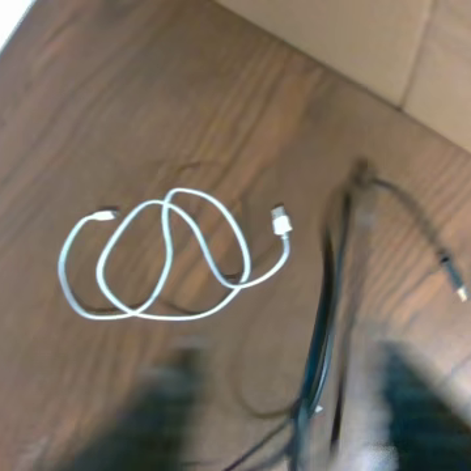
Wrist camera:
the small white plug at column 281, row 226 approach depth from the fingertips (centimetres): 30
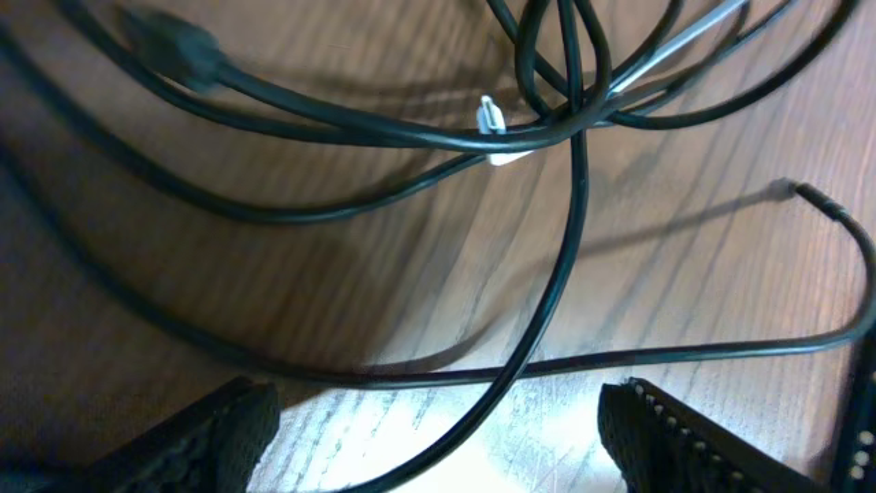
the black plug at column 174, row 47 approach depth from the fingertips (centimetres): 6
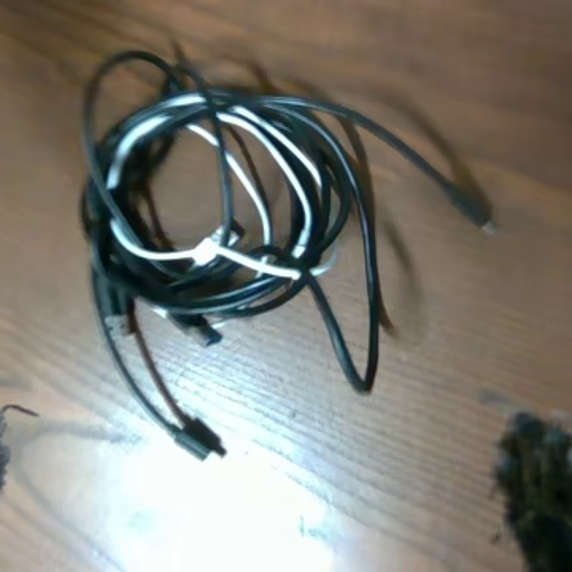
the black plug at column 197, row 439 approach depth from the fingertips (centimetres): 15
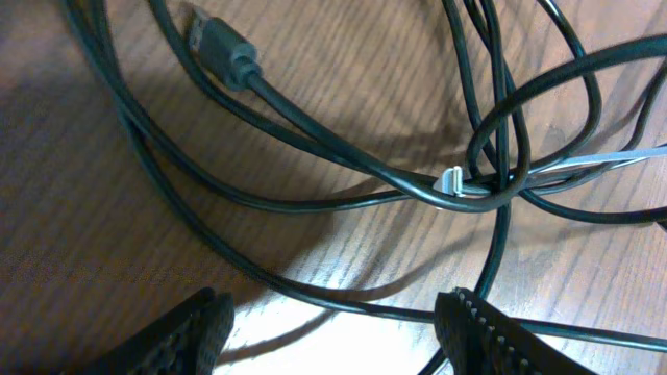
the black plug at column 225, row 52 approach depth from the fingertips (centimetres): 4
